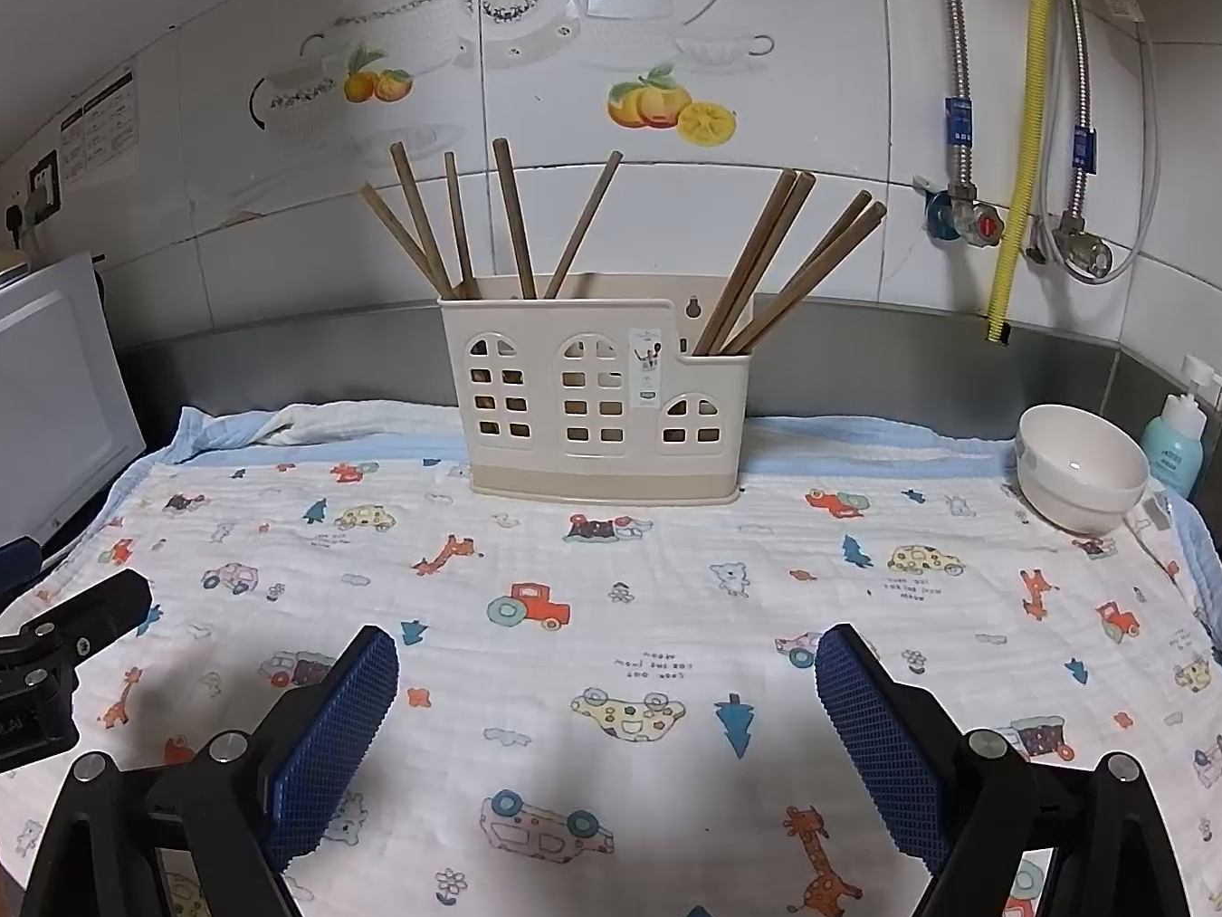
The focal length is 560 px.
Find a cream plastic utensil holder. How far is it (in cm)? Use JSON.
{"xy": [581, 393], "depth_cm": 33.9}
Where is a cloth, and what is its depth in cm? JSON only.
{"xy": [611, 679], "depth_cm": 25.6}
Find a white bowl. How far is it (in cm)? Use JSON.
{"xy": [1058, 479], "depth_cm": 30.0}
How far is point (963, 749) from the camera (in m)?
0.062
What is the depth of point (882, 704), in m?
0.079
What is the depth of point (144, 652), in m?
0.252
